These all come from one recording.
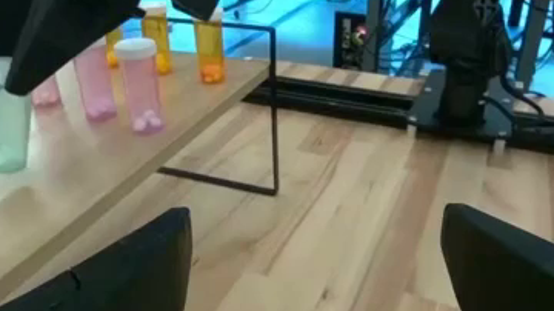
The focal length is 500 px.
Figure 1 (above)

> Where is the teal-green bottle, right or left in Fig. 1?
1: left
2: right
1: left
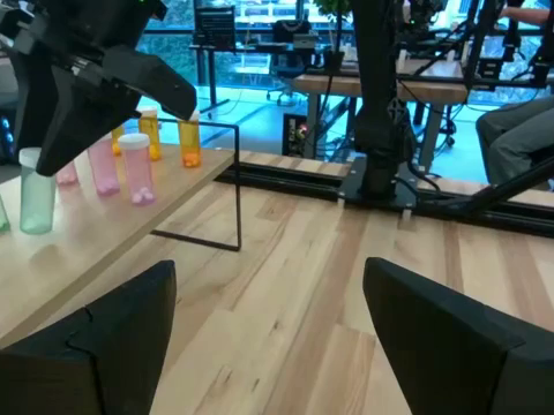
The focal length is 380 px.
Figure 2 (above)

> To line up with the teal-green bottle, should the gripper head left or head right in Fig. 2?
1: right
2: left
2: left
